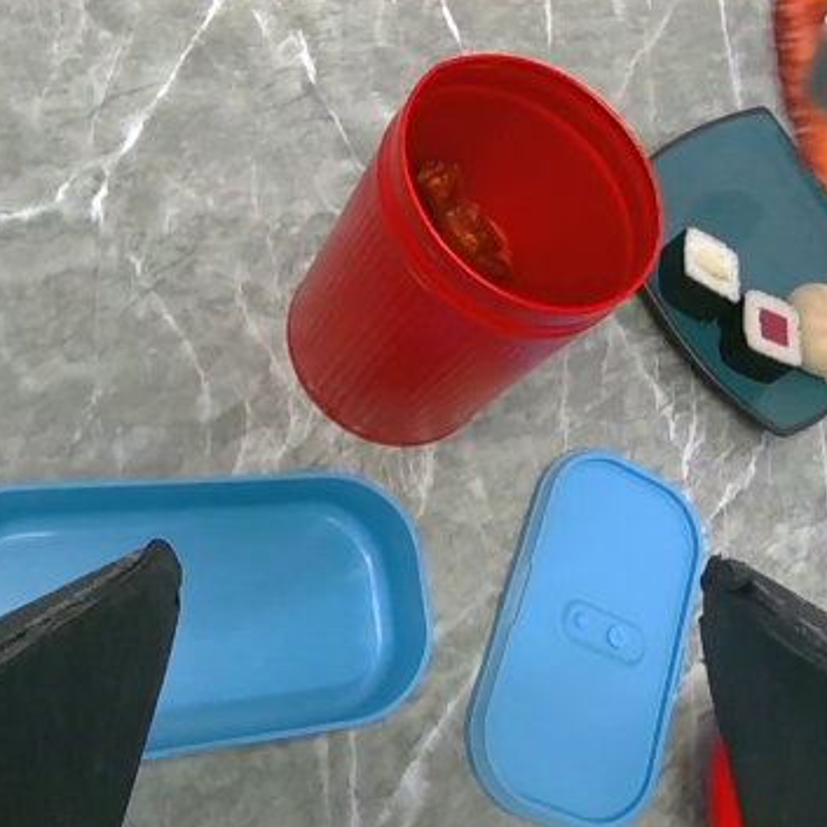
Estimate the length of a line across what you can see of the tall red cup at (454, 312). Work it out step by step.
Physical size ≈ 17.5 cm
Opposite edges: (383, 440), (583, 85)
Size in the image = √((583 - 383)² + (440 - 85)²) = 407 px
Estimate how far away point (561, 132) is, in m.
0.369
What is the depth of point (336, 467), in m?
0.428
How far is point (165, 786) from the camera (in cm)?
36.0
